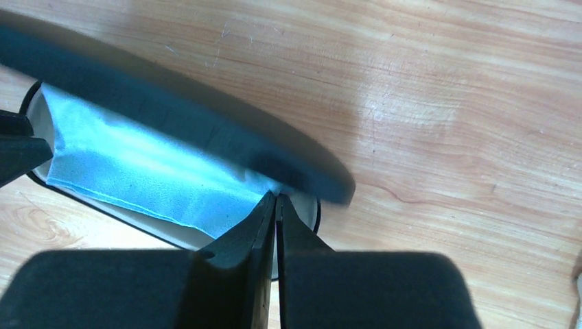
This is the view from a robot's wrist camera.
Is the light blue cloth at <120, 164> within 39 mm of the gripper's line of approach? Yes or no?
No
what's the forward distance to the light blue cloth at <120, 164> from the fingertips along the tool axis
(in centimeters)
1.8 cm
